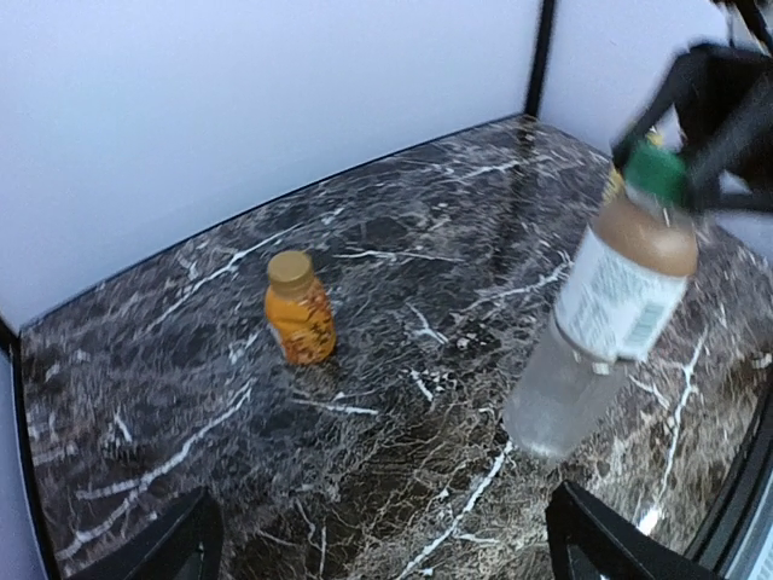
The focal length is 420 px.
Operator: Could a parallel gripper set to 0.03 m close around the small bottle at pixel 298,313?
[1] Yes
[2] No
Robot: 2
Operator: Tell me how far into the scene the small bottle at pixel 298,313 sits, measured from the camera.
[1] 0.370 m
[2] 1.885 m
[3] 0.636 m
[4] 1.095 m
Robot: 1
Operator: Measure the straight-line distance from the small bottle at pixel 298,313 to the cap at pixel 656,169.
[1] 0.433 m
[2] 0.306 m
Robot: 2
